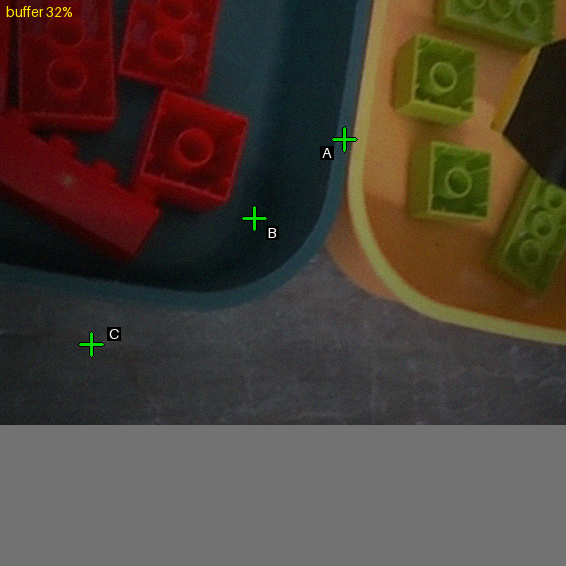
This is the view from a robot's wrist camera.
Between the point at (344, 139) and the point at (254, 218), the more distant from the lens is the point at (254, 218).
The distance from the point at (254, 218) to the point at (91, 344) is 8 cm.
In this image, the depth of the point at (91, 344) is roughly 29 cm.
